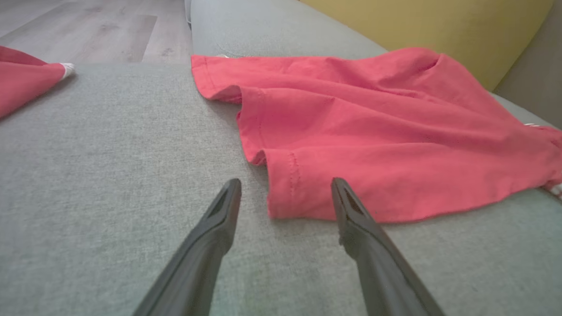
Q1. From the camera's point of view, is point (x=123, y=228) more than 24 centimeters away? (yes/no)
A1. no

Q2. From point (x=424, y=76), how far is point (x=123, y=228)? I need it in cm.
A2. about 34.2 centimeters

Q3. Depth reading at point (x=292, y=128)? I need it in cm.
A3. about 19.3 centimeters

